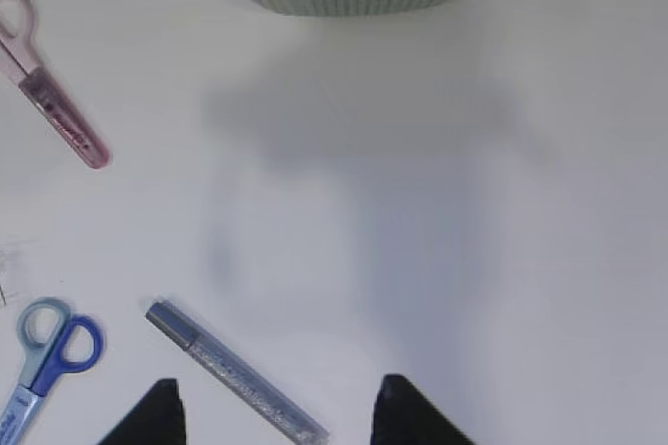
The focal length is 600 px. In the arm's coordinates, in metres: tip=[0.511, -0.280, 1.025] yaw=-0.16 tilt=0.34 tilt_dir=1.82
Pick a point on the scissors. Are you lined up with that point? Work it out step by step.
Scissors: at (48, 364)
Where the gripper would land: (321, 267)
Gap right in the picture ≈ -0.165 m
Gap up in the picture ≈ -0.061 m
Picture right, in the arm's axes = (cos(yaw), sin(yaw)) = (cos(-0.16), sin(-0.16)) = (0.987, -0.159)
Picture up, in the arm's axes = (-sin(yaw), cos(yaw)) = (0.159, 0.987)
Move = gap right × picture right + gap up × picture up = -0.165 × (0.987, -0.159) + (-0.061) × (0.159, 0.987) = (-0.173, -0.034) m
New position = tip + move = (0.511, -0.280) + (-0.173, -0.034) = (0.338, -0.314) m
Length of the move = √((-0.173)² + (-0.034)²) = 0.176 m
Lined up (within 0.02 m)? 0.176 ≥ 0.02, so no
